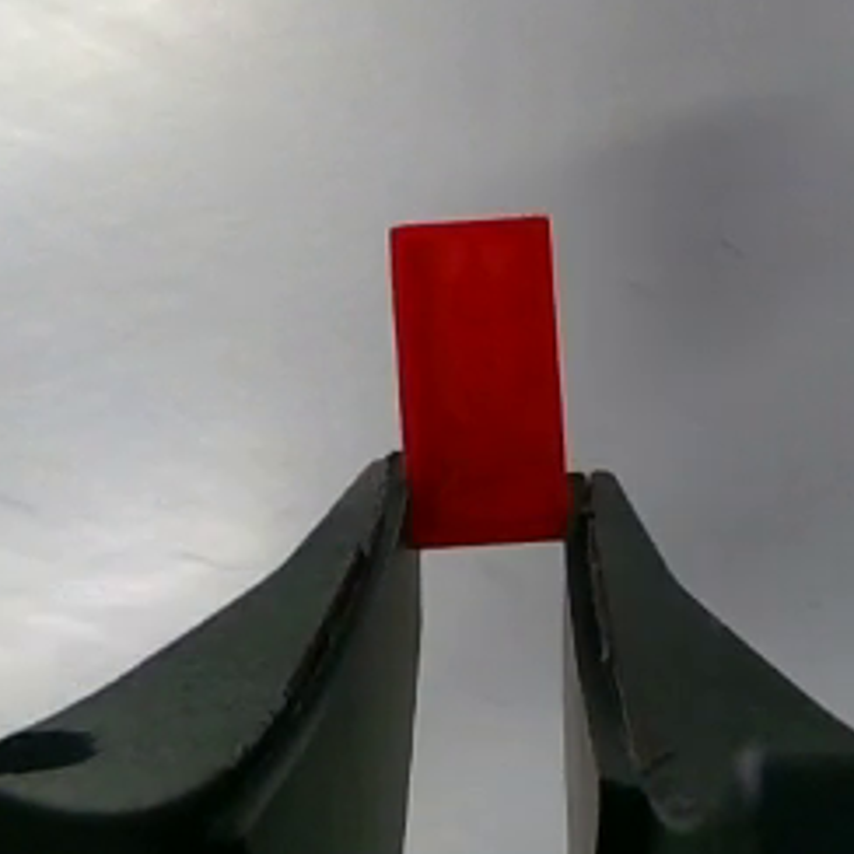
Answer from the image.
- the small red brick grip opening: 15 mm
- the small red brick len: 31 mm
